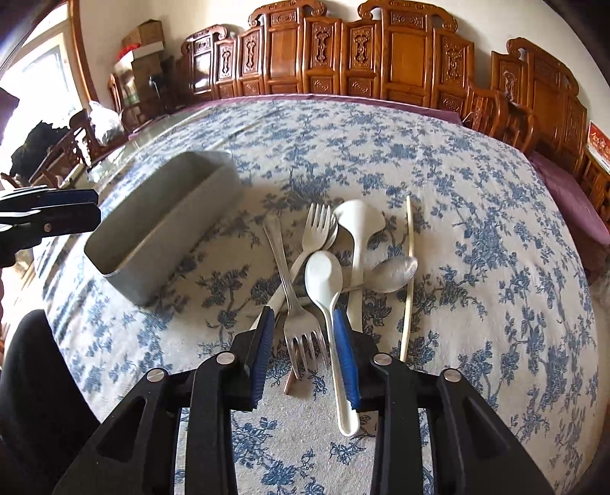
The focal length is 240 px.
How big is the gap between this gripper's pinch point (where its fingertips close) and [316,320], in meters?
0.045

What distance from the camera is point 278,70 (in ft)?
3.527

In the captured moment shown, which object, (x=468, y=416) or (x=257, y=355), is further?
(x=257, y=355)

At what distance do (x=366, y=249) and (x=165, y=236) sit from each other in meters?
0.194

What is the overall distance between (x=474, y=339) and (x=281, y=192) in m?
0.265

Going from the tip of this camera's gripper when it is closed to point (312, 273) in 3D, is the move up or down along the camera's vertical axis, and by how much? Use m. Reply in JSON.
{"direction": "up", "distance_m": 0.024}

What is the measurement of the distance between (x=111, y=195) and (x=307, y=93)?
46.70 inches

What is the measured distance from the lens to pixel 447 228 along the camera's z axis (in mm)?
227

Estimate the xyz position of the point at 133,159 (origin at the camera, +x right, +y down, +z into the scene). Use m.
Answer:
(-0.467, -0.269, 0.477)

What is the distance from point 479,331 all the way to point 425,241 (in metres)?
0.107

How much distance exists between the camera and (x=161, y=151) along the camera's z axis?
0.470m

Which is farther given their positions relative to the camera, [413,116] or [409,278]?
[413,116]

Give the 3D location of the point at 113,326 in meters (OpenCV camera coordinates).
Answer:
(-0.203, 0.074, 0.181)

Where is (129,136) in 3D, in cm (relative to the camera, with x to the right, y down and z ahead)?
(-126.5, -87.7, 118.9)

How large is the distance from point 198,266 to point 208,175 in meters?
0.163

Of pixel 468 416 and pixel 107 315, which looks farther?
pixel 107 315

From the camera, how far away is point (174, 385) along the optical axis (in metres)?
0.068

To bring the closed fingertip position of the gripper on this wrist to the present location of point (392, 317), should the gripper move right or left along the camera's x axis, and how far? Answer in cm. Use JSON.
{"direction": "right", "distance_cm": 6.9}

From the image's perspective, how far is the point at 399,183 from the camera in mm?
283

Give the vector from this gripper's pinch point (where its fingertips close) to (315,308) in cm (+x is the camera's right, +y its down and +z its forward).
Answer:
(0.8, 0.4, 5.2)

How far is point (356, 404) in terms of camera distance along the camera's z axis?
0.064 m

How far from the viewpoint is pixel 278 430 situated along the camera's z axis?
0.416ft

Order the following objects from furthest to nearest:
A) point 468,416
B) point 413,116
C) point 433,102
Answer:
point 433,102 > point 413,116 > point 468,416

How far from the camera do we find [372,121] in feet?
1.439

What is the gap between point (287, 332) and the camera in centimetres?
16.8

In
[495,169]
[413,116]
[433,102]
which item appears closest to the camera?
[495,169]

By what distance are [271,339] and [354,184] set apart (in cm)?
23.9
